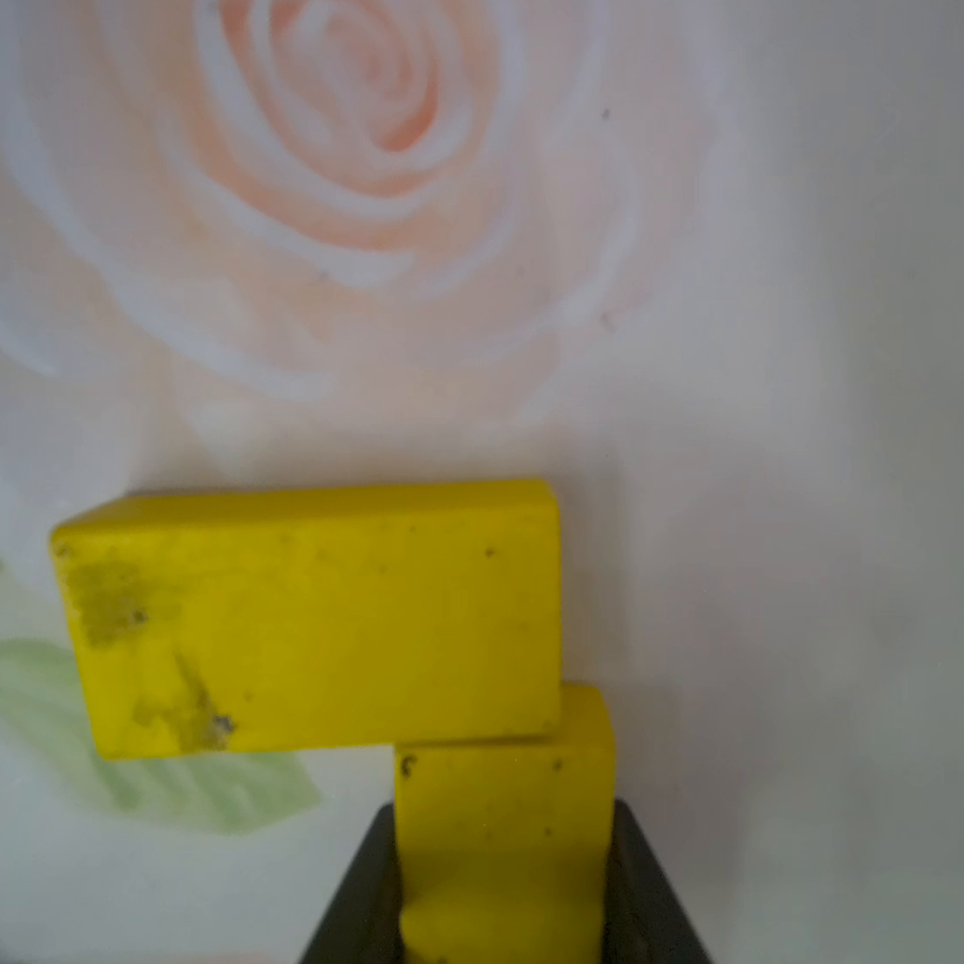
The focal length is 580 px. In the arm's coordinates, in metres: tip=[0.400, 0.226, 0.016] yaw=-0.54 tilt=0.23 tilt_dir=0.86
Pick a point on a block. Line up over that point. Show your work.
Block: pixel (288, 618)
Going straight down, the gripper lands at: (504, 827)
Gap right in the image: about -0.028 m
Gap up in the image: about 0.040 m
Image right, in the arm's axes = (cos(yaw), sin(yaw)) = (cos(-0.54), sin(-0.54)) = (0.858, -0.514)
Image up, in the arm's axes = (-sin(yaw), cos(yaw)) = (0.514, 0.858)
Move = gap right * image right + gap up * image up = -0.028 * (0.858, -0.514) + 0.040 * (0.514, 0.858) = (-0.003, 0.049) m
New position = tip + move = (0.400, 0.226) + (-0.003, 0.049) = (0.397, 0.275) m
Distance to move = sqrt((-0.003)^2 + 0.049^2) = 0.049 m
Lined up before the move (within 0.02 m)? 0.049 >= 0.02, so no
